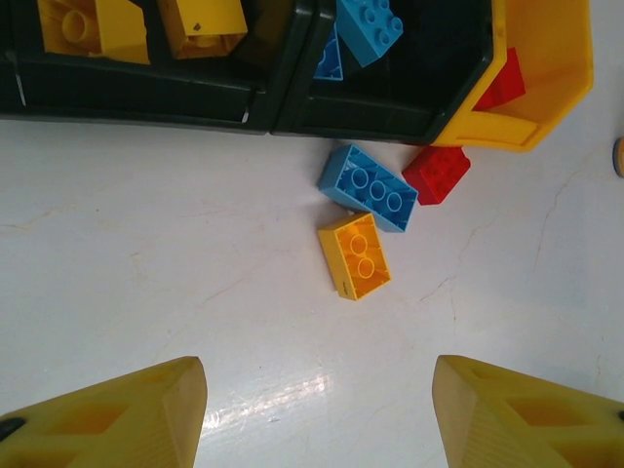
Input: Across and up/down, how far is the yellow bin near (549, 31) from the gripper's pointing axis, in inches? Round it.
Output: right 7 inches, then up 3 inches
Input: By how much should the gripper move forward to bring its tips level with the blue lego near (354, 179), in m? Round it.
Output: ~0.17 meters
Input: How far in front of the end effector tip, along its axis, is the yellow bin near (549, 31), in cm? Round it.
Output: ~27 centimeters
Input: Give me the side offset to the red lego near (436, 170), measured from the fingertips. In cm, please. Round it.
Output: right 9 centimeters
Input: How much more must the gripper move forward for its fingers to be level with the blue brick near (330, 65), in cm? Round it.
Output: ~18 centimeters
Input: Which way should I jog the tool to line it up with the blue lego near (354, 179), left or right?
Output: right
